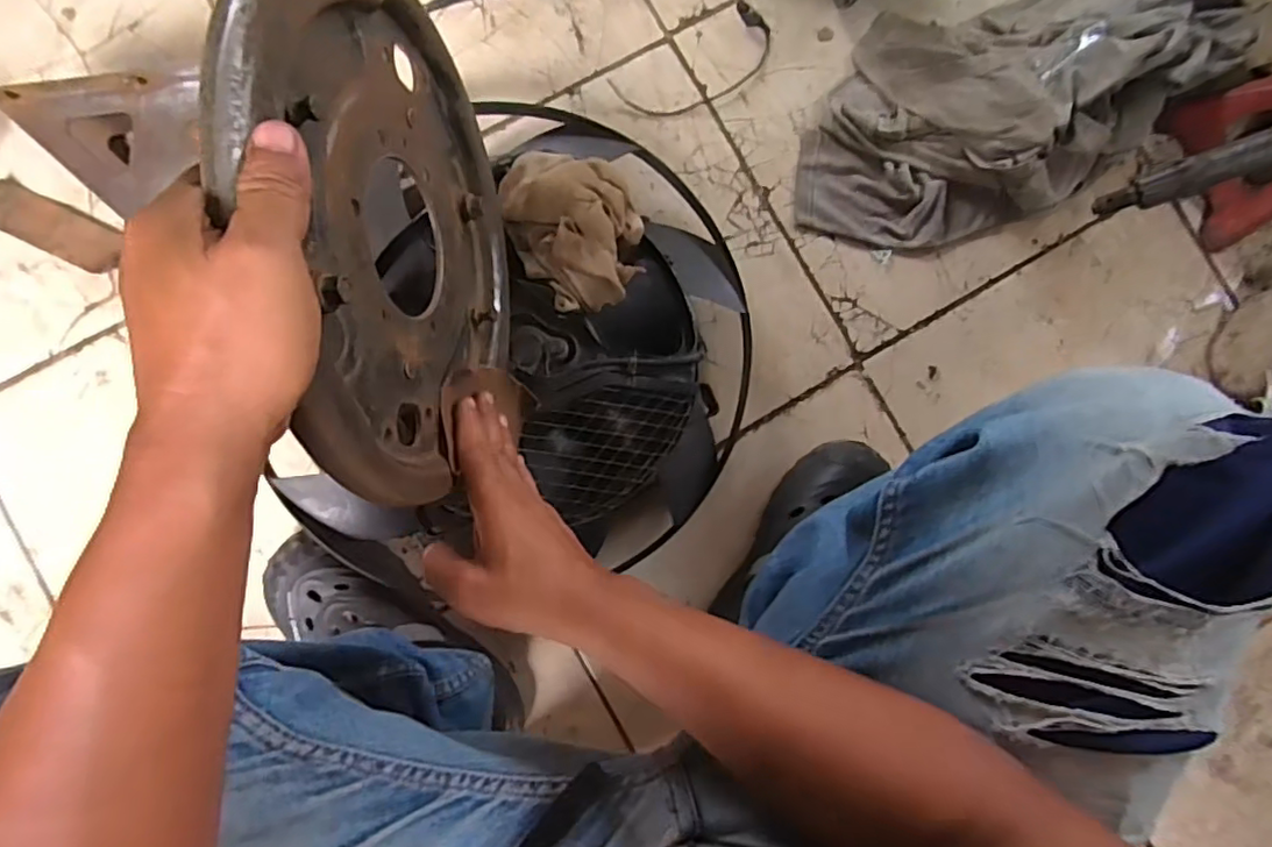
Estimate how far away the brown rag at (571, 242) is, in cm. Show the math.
Edge pixels: (570, 155), (570, 312)
Real size ≈ 13.5 cm
Size in the image = 312 - 155 = 157 px
Focal length ≈ 670 px
Depth = focal length × real size / size in the image = 670 × 13.5 / 157 = 57.6 cm
